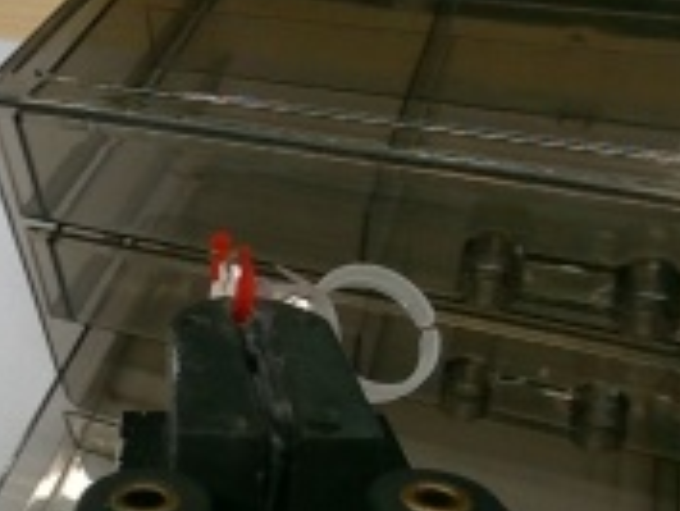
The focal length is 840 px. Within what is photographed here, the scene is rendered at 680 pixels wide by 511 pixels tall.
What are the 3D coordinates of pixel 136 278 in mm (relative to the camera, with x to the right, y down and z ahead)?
(-46, 5, 183)

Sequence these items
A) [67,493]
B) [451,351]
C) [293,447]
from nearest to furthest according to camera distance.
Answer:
[293,447], [451,351], [67,493]

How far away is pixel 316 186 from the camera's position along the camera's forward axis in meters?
0.157

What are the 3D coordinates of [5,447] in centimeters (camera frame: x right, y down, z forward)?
(-9.3, 5.4, 21.8)

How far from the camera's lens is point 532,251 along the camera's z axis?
0.508ft

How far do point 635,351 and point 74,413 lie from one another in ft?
0.473

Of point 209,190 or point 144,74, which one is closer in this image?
point 209,190

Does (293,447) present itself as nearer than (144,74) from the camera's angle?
Yes

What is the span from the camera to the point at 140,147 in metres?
0.161

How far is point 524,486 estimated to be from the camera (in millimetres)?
217

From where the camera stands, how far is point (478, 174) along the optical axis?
14.8cm

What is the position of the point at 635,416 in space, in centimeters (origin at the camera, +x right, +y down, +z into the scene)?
(5.6, 3.2, 17.5)

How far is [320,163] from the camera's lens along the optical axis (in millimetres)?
153

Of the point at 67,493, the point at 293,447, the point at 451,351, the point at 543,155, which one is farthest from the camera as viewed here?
the point at 67,493

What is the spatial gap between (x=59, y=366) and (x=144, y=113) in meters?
0.088

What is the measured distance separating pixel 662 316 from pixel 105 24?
132 mm

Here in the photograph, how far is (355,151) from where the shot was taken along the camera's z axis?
149mm

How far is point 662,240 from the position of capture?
0.149 m

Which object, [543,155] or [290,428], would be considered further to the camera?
[543,155]

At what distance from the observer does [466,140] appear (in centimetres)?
15.0

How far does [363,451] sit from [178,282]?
10.9cm

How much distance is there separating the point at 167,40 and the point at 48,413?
0.359 feet

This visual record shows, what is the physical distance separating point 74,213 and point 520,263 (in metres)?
0.091
